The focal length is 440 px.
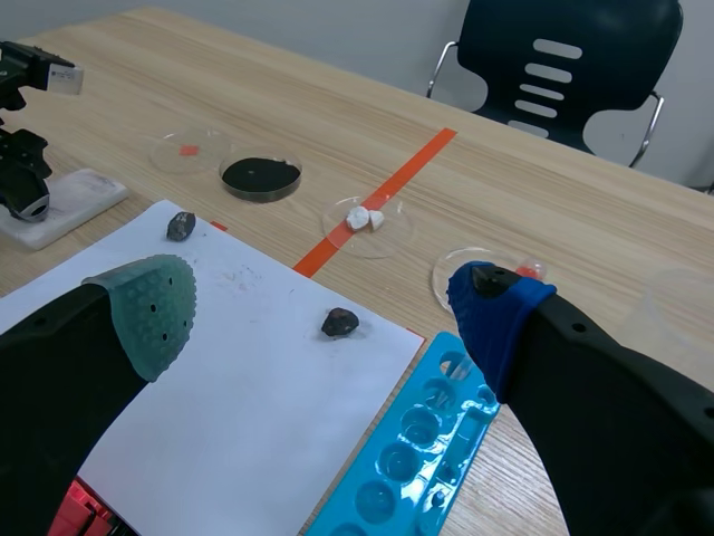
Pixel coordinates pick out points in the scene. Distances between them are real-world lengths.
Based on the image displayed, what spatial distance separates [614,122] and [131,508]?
4.083ft

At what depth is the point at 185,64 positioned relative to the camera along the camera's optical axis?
650 millimetres

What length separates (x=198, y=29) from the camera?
74.4 centimetres

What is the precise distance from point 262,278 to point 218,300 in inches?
1.63

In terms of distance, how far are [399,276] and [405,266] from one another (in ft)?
0.046

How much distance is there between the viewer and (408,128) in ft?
1.851

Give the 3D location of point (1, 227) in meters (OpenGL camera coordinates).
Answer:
(-0.320, 0.034, -0.380)

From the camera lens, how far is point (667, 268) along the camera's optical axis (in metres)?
0.421

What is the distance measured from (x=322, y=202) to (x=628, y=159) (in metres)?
1.044

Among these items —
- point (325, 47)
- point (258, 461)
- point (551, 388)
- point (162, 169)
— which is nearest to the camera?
point (551, 388)

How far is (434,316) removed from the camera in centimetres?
36.1

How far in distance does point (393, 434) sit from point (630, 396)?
0.195 metres

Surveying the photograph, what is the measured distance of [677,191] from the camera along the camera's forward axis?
51.2 cm

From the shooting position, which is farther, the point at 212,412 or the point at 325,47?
the point at 325,47

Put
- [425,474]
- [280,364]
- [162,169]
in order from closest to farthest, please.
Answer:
1. [425,474]
2. [280,364]
3. [162,169]

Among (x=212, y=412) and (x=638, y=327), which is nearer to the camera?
(x=212, y=412)

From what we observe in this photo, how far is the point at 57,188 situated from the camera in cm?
41.7

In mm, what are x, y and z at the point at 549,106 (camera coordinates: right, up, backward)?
(469, 403, -1097)

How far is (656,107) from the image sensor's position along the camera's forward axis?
97.6cm

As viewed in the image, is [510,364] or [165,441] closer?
[510,364]

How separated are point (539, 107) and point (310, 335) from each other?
104.0 centimetres

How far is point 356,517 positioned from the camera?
218 mm

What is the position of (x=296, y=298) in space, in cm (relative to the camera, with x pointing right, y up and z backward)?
(-5.6, -2.7, -36.2)
